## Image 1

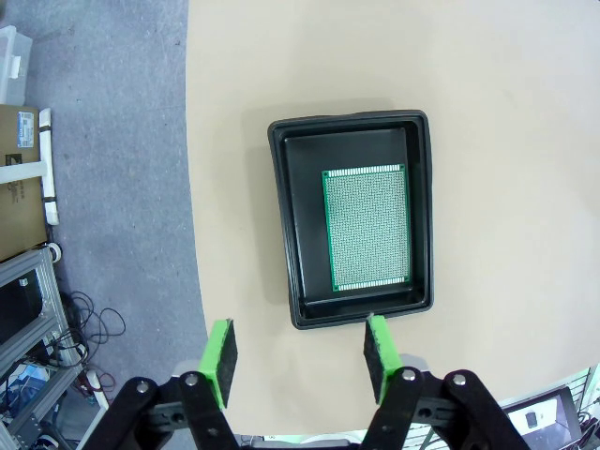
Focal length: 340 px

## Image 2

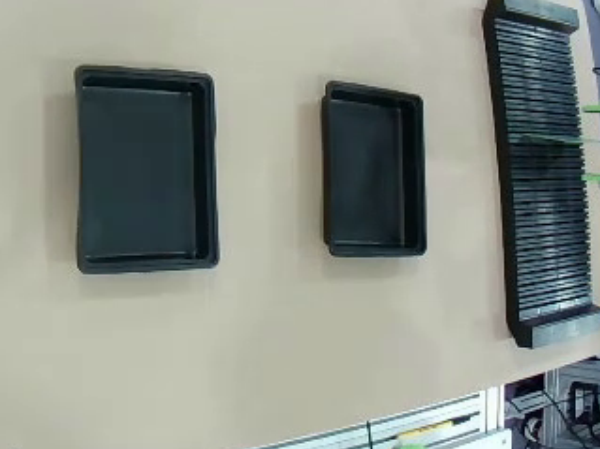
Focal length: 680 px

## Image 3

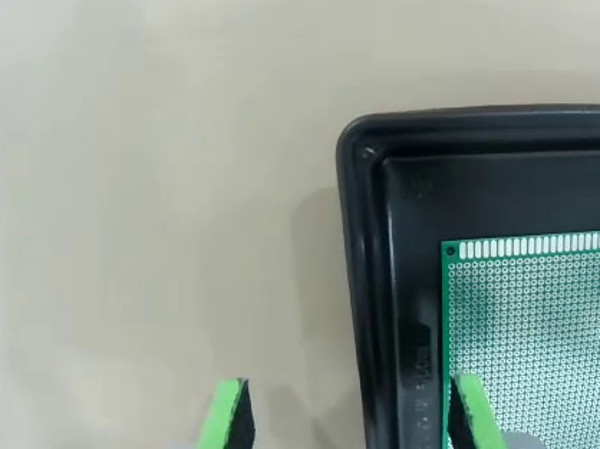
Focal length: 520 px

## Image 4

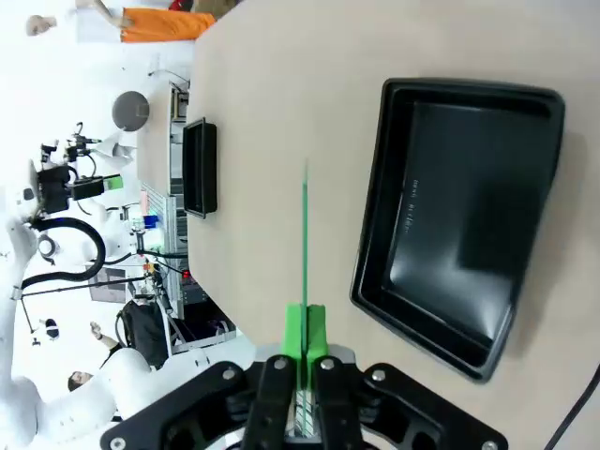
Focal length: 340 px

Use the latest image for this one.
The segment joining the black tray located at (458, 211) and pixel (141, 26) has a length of 91.3 in.
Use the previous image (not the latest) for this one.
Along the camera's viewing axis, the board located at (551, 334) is 6.2 in out.
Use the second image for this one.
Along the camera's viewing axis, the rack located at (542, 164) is 36.4 in out.
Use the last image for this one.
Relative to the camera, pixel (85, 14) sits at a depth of 58.4 in.
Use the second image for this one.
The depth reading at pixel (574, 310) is 37.4 in.
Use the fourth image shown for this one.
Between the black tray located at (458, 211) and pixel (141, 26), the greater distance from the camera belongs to pixel (141, 26).
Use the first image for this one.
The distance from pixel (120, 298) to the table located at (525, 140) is 56.8 in.
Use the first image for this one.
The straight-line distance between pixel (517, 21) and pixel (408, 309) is 13.6 in.
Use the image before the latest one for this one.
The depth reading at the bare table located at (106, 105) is 6.3 in.
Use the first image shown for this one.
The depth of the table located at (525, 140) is 12.0 in.
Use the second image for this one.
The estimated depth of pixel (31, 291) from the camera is 22.9 in.
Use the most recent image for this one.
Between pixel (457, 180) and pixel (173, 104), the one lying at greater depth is pixel (173, 104).
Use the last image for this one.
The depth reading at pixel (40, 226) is 21.0 in.
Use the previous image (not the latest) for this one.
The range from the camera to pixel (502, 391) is 6.5 in.
